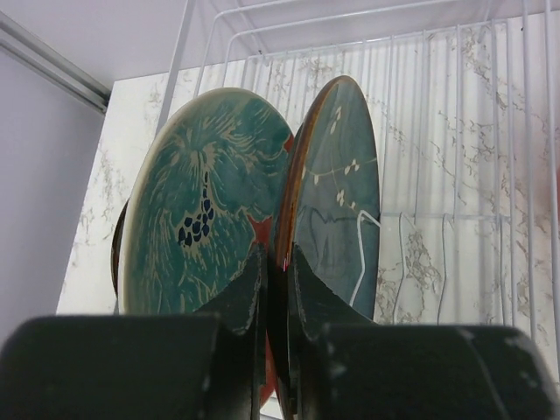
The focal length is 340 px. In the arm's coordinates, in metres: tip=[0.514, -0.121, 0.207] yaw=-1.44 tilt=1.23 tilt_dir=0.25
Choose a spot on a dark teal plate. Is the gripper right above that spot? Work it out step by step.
Dark teal plate: pixel (206, 196)
Spot straight below the gripper: (349, 293)
Error right in the picture ≈ -0.057 m
Error up in the picture ≈ 0.044 m
Picture right, in the arm's axes = (cos(yaw), sin(yaw)) = (cos(-1.44), sin(-1.44)) = (0.130, -0.991)
Picture up, in the arm's axes = (-sin(yaw), cos(yaw)) = (0.991, 0.130)
Move = error right × picture right + error up × picture up = -0.057 × (0.130, -0.991) + 0.044 × (0.991, 0.130) = (0.036, 0.062) m
New position = tip + move = (0.514, -0.121) + (0.036, 0.062) = (0.550, -0.059) m
Length of the move = √(0.036² + 0.062²) = 0.072 m
Lined up (within 0.02 m)? 0.072 ≥ 0.02, so no
